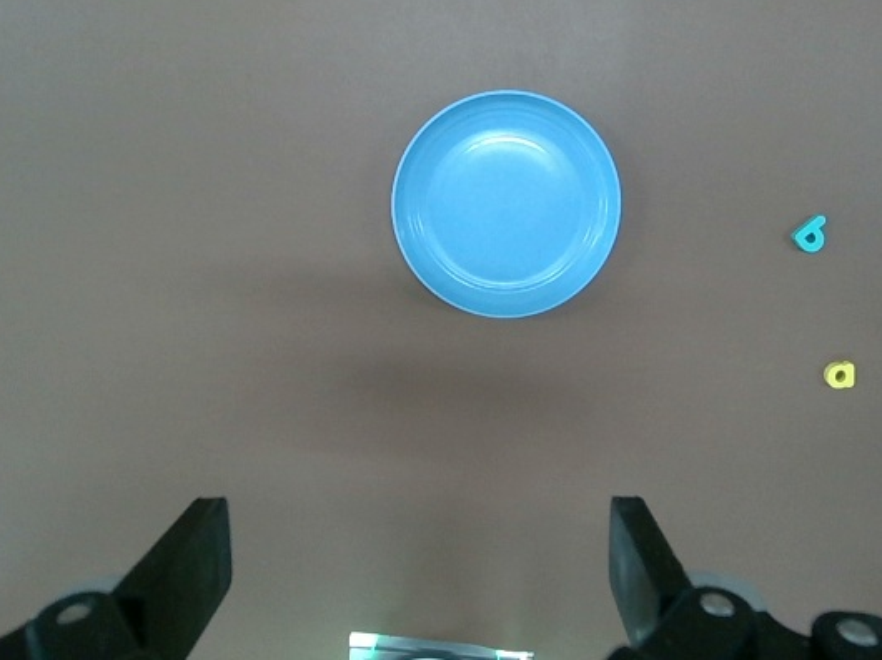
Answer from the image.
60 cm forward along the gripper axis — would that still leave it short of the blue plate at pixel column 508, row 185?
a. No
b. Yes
a.
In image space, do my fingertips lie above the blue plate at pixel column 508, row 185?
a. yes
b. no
b.
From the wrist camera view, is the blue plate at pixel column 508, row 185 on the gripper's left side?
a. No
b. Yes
a.
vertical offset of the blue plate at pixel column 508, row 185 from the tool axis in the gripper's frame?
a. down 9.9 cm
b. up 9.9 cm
b.
